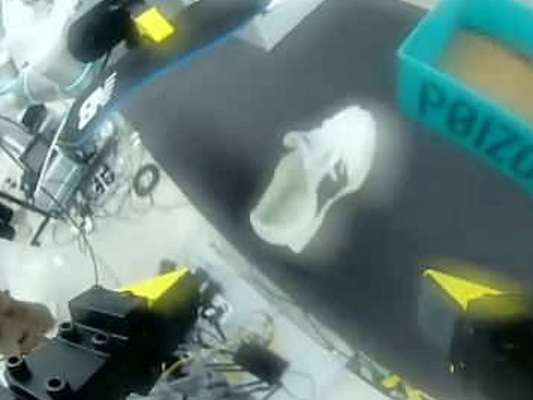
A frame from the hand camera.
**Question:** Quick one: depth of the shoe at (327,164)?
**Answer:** 49.1cm

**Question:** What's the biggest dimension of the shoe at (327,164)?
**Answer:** 26.3cm

